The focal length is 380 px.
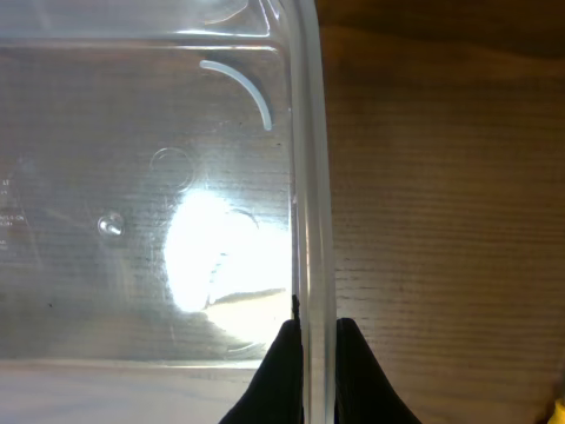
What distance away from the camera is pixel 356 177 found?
17.0 cm

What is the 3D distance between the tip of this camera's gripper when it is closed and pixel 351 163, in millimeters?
96

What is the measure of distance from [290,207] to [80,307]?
0.123 meters

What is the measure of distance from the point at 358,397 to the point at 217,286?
0.140 meters

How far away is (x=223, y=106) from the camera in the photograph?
0.165 meters

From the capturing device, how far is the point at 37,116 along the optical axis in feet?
0.572

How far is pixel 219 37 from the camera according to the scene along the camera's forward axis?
15.6cm

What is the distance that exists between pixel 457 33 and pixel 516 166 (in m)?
0.063

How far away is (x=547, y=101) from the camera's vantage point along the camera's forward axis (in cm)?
15.2

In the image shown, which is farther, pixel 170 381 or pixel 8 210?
pixel 170 381

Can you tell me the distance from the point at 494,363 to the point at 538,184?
0.098 metres

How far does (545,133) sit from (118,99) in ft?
0.607

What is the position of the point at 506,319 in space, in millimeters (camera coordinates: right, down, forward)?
(114, 55, 185)

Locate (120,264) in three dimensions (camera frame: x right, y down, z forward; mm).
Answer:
(-79, 26, 195)

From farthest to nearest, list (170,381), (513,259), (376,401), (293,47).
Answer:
(170,381), (513,259), (293,47), (376,401)

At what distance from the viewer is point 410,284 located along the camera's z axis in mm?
184

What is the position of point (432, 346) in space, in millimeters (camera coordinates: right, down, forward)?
(79, 71, 194)

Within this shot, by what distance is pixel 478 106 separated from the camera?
0.156 m

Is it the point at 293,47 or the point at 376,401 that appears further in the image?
the point at 293,47

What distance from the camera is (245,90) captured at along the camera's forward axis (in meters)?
0.162

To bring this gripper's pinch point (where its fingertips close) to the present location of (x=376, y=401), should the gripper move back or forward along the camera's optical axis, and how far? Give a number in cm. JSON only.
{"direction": "back", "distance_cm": 3.5}

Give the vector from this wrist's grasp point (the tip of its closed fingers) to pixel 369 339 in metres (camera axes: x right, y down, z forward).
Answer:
(0.037, 0.032, 0.101)

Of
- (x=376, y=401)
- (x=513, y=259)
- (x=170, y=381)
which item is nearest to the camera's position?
(x=376, y=401)

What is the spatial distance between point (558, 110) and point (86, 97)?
0.202m

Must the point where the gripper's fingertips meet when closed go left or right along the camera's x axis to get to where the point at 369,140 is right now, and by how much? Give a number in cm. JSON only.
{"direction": "right", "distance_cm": 3.0}

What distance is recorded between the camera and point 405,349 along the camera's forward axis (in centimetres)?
19.6

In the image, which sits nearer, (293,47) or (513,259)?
(293,47)
